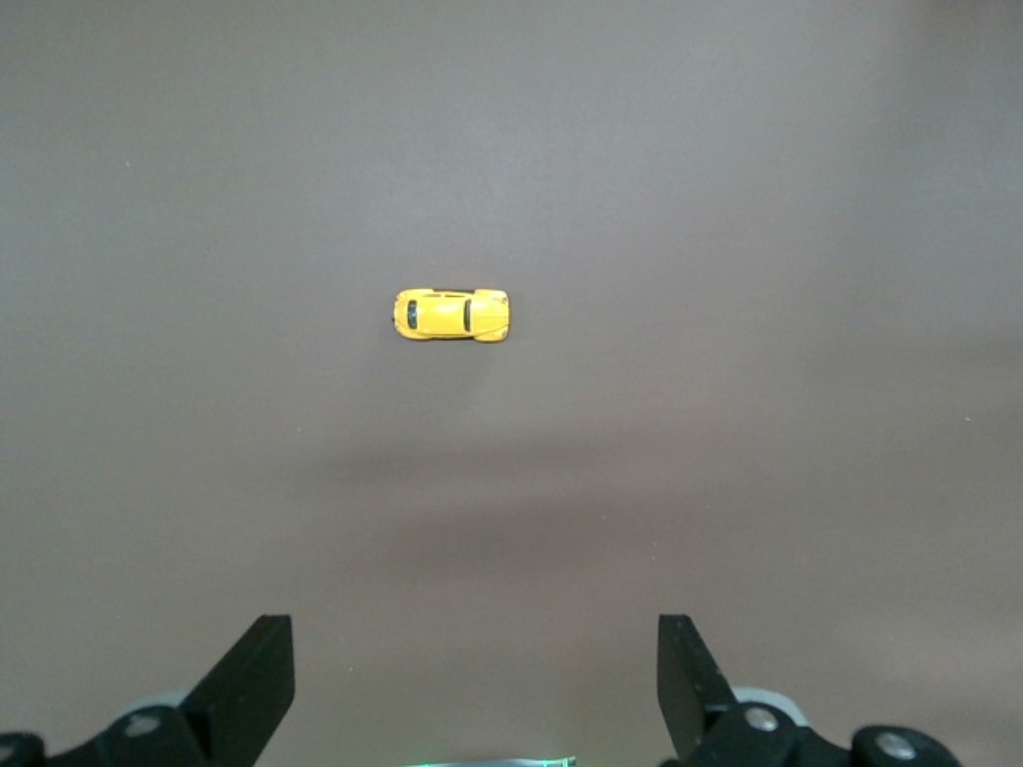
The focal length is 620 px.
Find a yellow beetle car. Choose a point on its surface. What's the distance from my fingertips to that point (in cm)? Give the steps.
Where the fingertips would meet: at (477, 624), depth ≈ 16.4 cm
Yellow beetle car: at (427, 312), depth ≈ 55.3 cm
Ahead = object depth - fingertip depth = 55.3 - 16.4 = 38.9 cm
Right of the fingertips ≈ -6.9 cm
Down from the fingertips ≈ -13.2 cm
Straight-line distance = √(ahead² + right² + down²) = √(38.9² + (-6.9)² + (-13.2)²) = 41.7 cm
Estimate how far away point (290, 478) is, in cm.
61.1
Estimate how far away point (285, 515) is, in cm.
61.8
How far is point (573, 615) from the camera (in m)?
0.645
